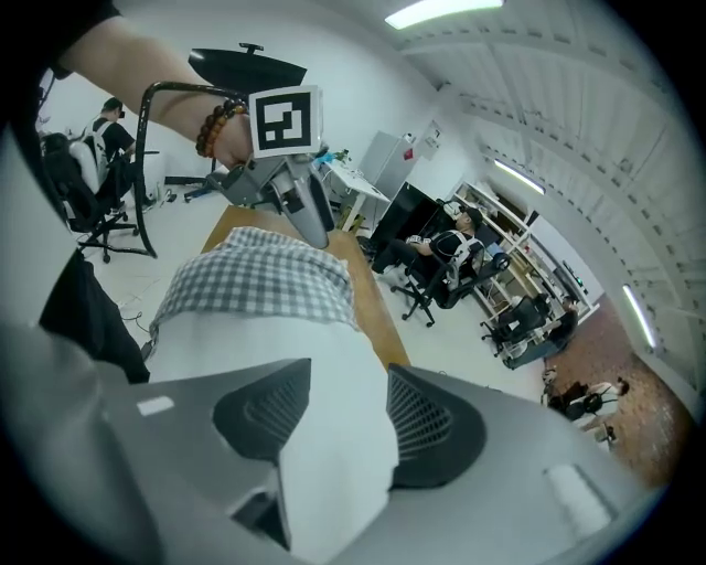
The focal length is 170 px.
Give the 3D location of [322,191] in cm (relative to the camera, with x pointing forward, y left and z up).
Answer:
(22.6, 4.5, 13.1)

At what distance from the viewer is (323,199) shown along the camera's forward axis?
233 millimetres

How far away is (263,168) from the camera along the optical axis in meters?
0.13

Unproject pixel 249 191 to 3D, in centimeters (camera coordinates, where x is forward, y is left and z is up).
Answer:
(15.1, 11.1, 9.6)

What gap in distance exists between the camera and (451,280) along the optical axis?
136.2 centimetres

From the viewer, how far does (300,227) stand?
18.3cm

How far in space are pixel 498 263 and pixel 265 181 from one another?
1680 mm

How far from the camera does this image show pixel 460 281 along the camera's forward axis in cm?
138.3

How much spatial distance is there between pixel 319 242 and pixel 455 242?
4.843 ft

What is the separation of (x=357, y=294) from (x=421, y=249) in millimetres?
1188

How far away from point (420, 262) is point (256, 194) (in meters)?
1.57

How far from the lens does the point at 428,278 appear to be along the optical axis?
1.51 meters

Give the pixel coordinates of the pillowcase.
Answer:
[259,281]

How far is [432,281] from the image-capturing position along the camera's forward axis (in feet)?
4.76

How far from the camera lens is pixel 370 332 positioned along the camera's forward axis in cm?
47.1
